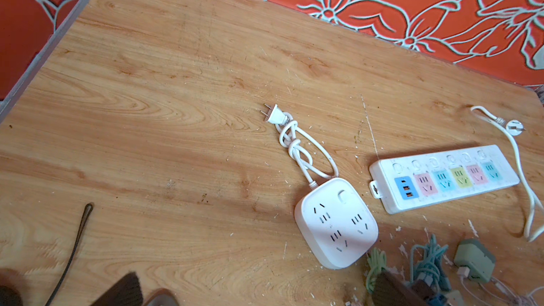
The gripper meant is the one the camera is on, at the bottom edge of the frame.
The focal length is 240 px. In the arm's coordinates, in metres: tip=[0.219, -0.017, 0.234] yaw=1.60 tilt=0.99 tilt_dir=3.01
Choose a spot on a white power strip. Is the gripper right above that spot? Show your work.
White power strip: at (424, 180)
Going straight down, the gripper lands at: (210, 290)
Gap right in the image: about 0.336 m
Gap up in the image: about 0.145 m
Image right, in the arm's axes = (cos(yaw), sin(yaw)) = (cos(1.60), sin(1.60)) = (-0.029, 1.000)
Image up, in the arm's axes = (-sin(yaw), cos(yaw)) = (-1.000, -0.029)
Move = gap right * image right + gap up * image up = 0.336 * (-0.029, 1.000) + 0.145 * (-1.000, -0.029) = (-0.155, 0.332) m
Goal = tip + move = (0.219, -0.017) + (-0.155, 0.332) = (0.064, 0.315) m
Distance to move = sqrt((-0.155)^2 + 0.332^2) = 0.366 m
Lined up (within 0.02 m)? 0.366 >= 0.02, so no
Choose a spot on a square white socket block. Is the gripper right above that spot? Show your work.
Square white socket block: at (336, 221)
Going straight down, the gripper lands at: (210, 290)
Gap right in the image: about 0.161 m
Gap up in the image: about 0.074 m
Image right, in the arm's axes = (cos(yaw), sin(yaw)) = (cos(1.60), sin(1.60)) = (-0.029, 1.000)
Image up, in the arm's axes = (-sin(yaw), cos(yaw)) = (-1.000, -0.029)
Move = gap right * image right + gap up * image up = 0.161 * (-0.029, 1.000) + 0.074 * (-1.000, -0.029) = (-0.079, 0.159) m
Goal = tip + move = (0.219, -0.017) + (-0.079, 0.159) = (0.140, 0.142) m
Distance to move = sqrt((-0.079)^2 + 0.159^2) = 0.178 m
Lined up (within 0.02 m)? 0.178 >= 0.02, so no
